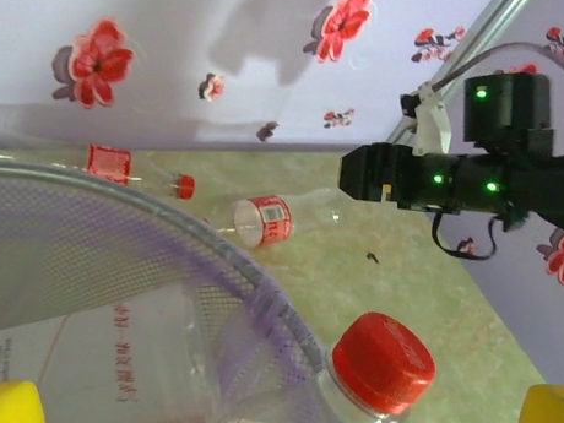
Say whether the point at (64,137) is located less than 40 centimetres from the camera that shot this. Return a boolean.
false
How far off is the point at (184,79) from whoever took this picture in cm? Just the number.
63.2
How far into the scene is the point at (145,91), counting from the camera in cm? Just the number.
61.9
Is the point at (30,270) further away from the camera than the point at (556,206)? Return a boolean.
false
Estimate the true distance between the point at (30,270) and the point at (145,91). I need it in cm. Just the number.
43.5
